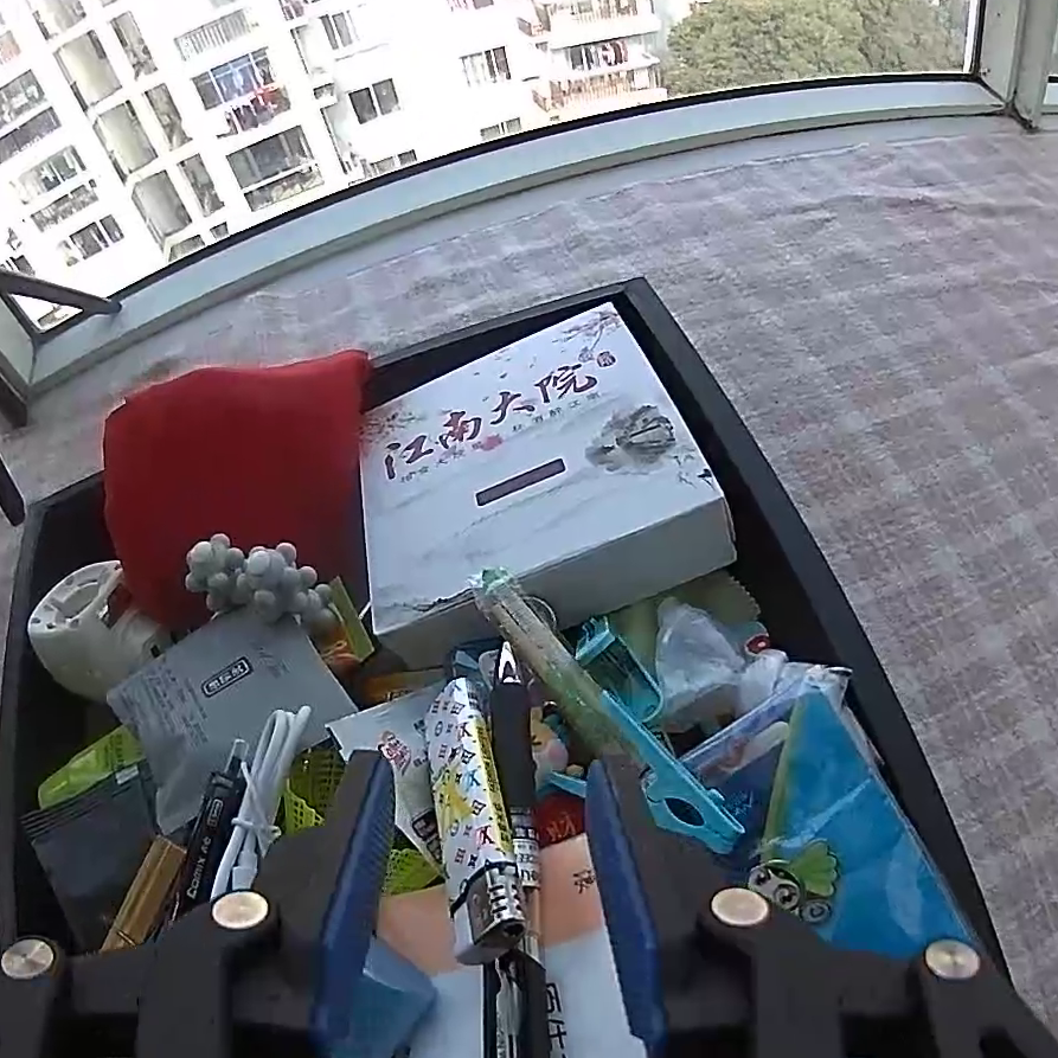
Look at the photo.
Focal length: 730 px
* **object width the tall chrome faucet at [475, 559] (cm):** tall chrome faucet not found
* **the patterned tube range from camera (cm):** 16.8
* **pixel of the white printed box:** [546, 493]
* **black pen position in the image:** [517, 991]
